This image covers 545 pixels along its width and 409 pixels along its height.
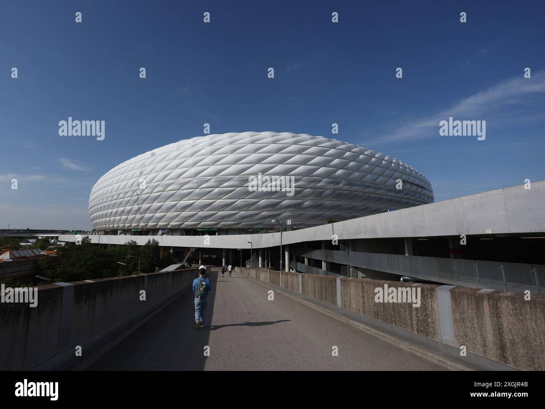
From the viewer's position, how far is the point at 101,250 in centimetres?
4211

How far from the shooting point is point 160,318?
863 centimetres

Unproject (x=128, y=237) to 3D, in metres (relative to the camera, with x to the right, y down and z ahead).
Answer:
(-37.76, 8.53, 71.22)

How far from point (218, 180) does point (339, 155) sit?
27698 mm

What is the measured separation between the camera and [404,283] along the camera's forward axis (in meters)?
6.16

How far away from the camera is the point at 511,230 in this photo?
11.0m

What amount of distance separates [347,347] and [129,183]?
75.9 m

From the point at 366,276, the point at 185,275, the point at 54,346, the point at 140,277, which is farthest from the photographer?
the point at 366,276

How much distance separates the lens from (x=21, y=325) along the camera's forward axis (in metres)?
3.51

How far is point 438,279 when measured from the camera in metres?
13.8

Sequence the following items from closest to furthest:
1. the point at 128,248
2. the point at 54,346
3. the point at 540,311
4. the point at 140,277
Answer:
the point at 540,311
the point at 54,346
the point at 140,277
the point at 128,248

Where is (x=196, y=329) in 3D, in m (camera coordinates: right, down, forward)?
(-1.99, 3.25, 7.12)

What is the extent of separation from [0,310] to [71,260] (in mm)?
40715

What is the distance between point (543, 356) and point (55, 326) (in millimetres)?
6791

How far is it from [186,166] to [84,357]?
60.3 m

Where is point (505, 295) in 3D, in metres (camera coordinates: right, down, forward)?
(3.34, 1.31, 3.94)

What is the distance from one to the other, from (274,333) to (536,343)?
477 centimetres

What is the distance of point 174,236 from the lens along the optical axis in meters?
62.5

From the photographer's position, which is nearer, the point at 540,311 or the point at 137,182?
the point at 540,311

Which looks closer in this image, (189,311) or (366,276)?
(189,311)

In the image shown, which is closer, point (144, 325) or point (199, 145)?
point (144, 325)

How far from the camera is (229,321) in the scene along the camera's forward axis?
27.1 ft

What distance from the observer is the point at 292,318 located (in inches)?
336
